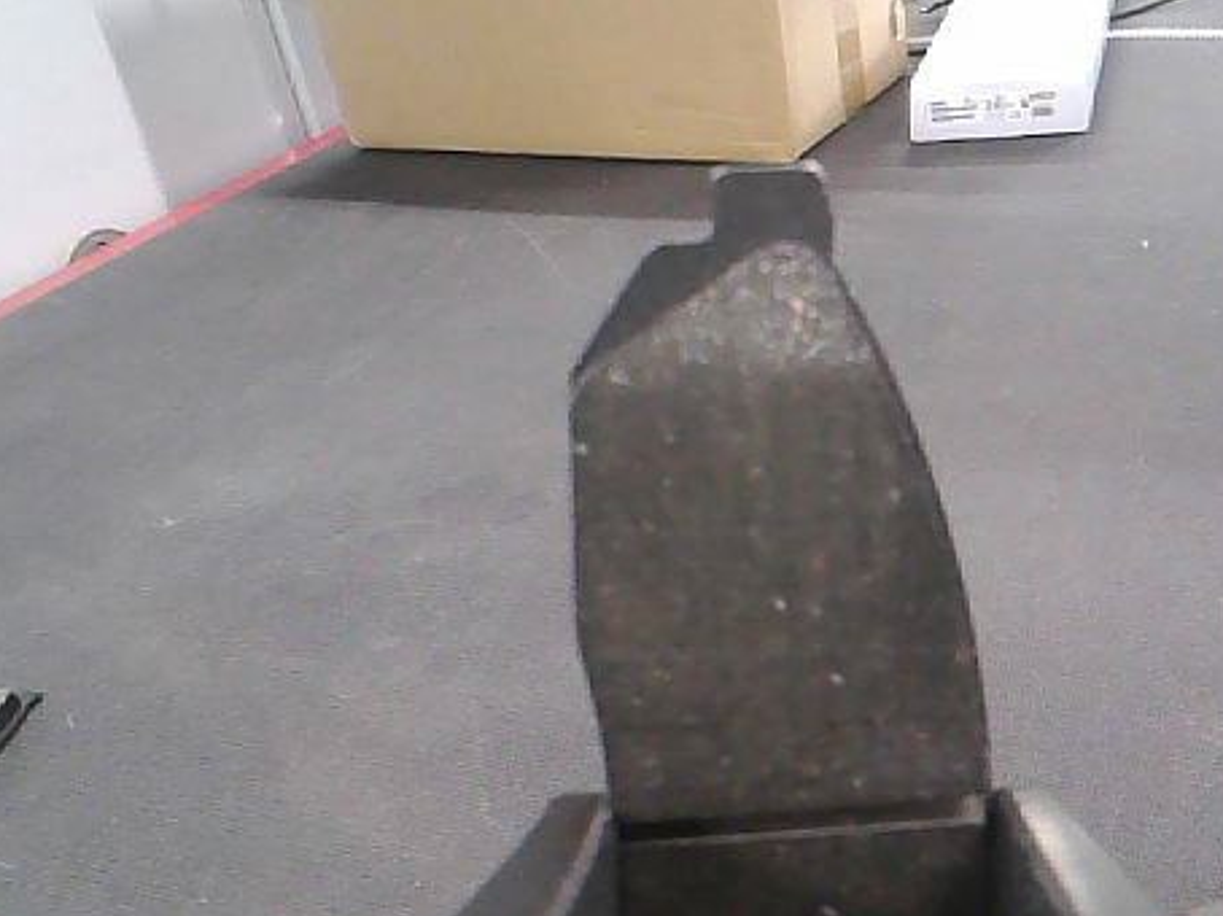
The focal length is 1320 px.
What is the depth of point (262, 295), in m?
0.961
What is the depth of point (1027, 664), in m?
0.518
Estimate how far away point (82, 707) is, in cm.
57.2
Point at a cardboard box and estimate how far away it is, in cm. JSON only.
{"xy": [602, 47], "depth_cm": 105.8}
